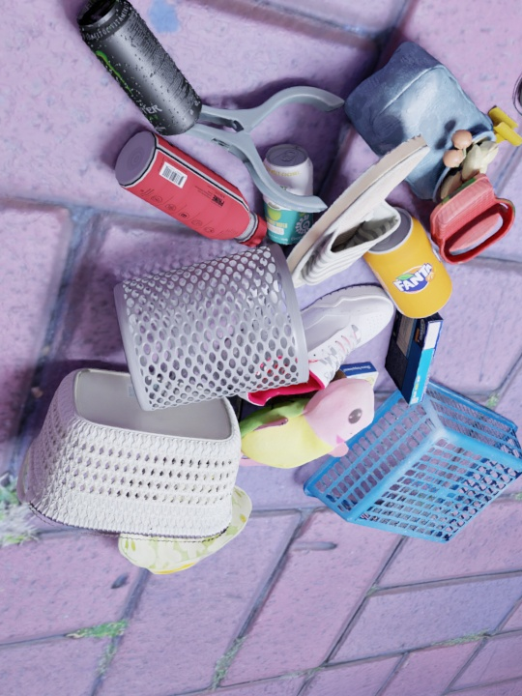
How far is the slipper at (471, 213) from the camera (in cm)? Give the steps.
Opposite edges: (439, 253), (511, 201)
Physical size across the line of sight: about 10.5 cm
Apparent size = sqrt((511 - 439)^2 + (253 - 201)^2) = 89 px
Focal length: about 890 px
Depth = focal length * physical size / apparent size = 890 * 10.5 / 89 = 105.0 cm
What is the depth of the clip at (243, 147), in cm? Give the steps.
Opposite edges: (202, 106), (342, 105)
Physical size across the line of sight: about 14.2 cm
Apparent size = sqrt((342 - 202)^2 + (106 - 105)^2) = 140 px
Depth = focal length * physical size / apparent size = 890 * 14.2 / 140 = 90.3 cm
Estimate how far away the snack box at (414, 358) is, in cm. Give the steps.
Opposite edges: (432, 314), (409, 404)
Physical size across the line of sight: about 12.7 cm
Apparent size = sqrt((432 - 409)^2 + (404 - 314)^2) = 93 px
Depth = focal length * physical size / apparent size = 890 * 12.7 / 93 = 121.5 cm
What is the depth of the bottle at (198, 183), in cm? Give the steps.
Opposite edges: (120, 150), (265, 235)
Physical size across the line of sight: about 17.4 cm
Apparent size = sqrt((265 - 120)^2 + (235 - 150)^2) = 168 px
Depth = focal length * physical size / apparent size = 890 * 17.4 / 168 = 92.2 cm
